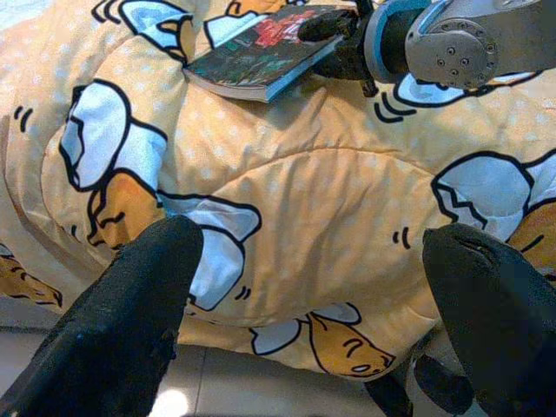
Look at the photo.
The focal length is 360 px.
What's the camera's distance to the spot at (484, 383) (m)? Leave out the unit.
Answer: 0.071
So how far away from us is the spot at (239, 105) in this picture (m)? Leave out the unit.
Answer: 0.384
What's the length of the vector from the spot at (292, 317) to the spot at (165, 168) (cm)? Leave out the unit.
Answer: 27.5
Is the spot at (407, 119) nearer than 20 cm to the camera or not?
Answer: no
